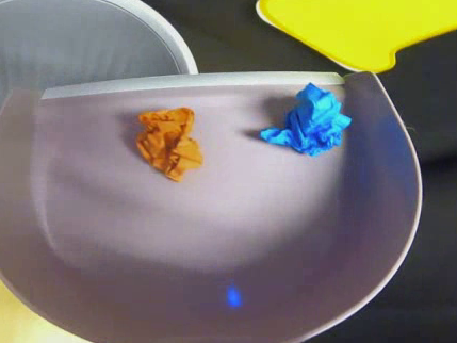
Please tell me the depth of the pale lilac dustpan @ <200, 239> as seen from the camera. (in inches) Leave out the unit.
6.4
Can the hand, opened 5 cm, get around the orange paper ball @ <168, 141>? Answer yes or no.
yes
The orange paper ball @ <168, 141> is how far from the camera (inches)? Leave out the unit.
6.5
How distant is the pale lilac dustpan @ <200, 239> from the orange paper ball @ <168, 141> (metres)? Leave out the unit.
0.056
